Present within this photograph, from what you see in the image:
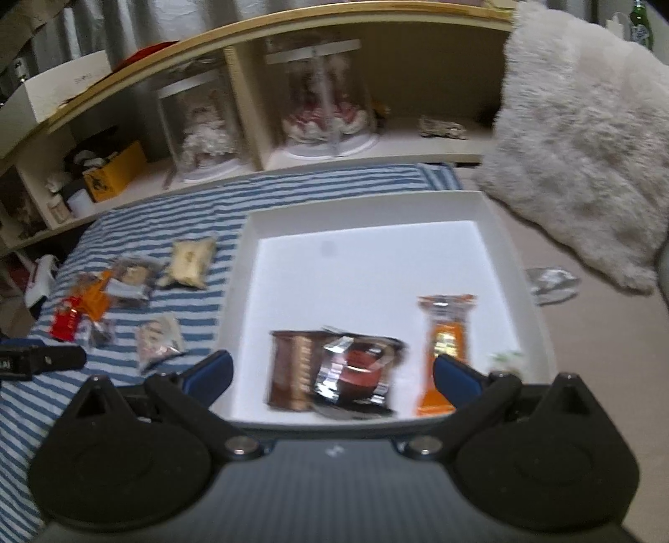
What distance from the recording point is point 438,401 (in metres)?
0.258

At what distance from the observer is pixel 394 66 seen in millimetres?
604

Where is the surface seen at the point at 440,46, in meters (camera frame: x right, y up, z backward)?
(0.253, 0.568, -0.556)

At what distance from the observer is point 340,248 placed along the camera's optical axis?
0.411 metres

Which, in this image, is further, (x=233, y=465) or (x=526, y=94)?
(x=526, y=94)

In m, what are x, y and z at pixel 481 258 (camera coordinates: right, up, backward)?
(0.189, 0.031, -0.369)

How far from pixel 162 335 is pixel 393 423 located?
286 millimetres

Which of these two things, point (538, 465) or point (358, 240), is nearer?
point (538, 465)

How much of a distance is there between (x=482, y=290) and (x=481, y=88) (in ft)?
2.024

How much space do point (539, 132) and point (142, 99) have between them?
979 mm

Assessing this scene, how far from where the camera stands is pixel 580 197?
31.4 cm

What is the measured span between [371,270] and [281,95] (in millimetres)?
431

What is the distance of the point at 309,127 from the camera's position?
0.532 metres

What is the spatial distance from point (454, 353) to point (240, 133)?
1.827ft

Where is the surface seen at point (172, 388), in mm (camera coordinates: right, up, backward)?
(-46, -30, -76)

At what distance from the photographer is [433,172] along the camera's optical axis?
19.90 inches

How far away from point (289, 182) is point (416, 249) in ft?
0.881

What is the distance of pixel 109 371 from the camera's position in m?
0.321

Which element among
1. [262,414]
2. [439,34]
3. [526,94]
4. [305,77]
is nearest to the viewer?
[262,414]

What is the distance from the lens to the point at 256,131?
20.23 inches

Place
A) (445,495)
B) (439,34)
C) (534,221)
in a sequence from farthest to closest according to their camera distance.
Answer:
(439,34) > (534,221) > (445,495)

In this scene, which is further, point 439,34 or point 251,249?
point 439,34

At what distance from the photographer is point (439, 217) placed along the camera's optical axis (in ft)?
1.347
